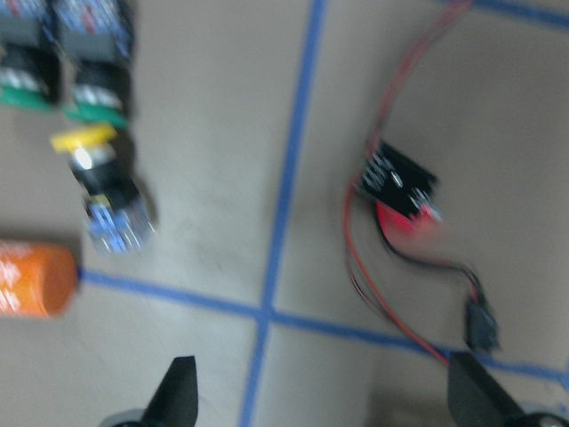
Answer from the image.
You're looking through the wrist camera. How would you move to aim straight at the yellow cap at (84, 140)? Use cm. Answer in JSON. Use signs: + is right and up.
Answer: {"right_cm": -15.0, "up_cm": 9.5}
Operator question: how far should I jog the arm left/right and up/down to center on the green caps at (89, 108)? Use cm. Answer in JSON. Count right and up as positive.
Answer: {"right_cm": -14.9, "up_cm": 11.8}
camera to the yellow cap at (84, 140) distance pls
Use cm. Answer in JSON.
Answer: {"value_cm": 27.9}
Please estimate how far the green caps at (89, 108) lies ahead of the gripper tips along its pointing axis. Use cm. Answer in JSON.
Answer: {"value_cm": 13.5}
